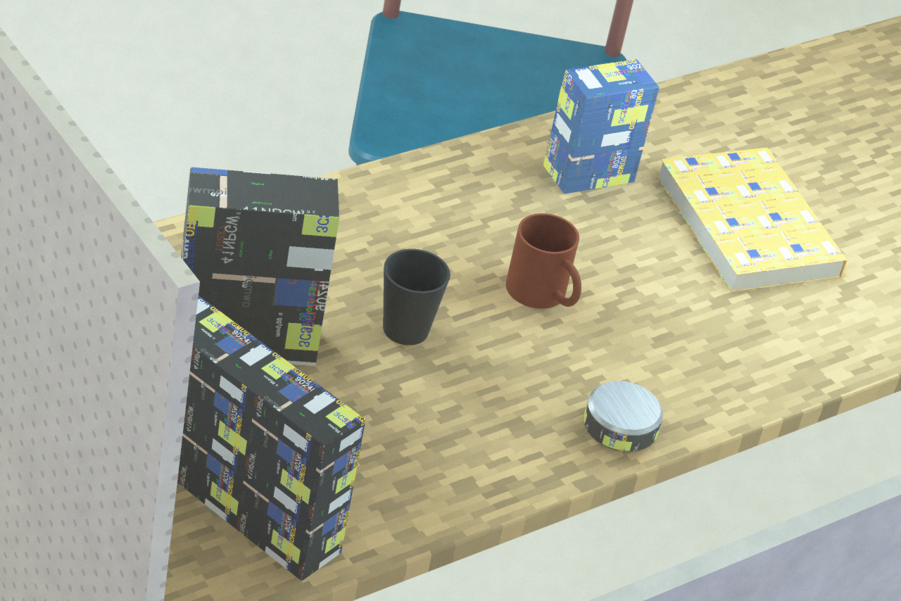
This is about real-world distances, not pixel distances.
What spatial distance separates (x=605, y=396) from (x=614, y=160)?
425 mm

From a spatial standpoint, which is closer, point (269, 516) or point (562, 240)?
point (269, 516)

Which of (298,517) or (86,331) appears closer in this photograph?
(86,331)

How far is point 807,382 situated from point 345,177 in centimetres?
61.6

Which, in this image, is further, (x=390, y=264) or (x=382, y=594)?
(x=382, y=594)

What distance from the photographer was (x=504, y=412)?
261.6 cm

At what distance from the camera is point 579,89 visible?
2.844 m

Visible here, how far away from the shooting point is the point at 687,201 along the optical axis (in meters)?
2.918

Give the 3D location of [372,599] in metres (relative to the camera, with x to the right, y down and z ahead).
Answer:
(-0.120, 0.457, 3.586)

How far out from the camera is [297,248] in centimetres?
250.8

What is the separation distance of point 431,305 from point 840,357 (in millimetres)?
505

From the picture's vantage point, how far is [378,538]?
244.4cm

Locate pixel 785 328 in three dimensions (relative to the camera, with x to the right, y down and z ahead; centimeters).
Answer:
(39.9, 3.3, 280.1)

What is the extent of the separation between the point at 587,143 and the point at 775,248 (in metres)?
0.262

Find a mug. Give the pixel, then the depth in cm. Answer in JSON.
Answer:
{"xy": [544, 262], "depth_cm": 271.1}

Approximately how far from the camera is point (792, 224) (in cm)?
290.7

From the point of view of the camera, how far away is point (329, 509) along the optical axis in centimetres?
234.1

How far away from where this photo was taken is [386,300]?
2644mm
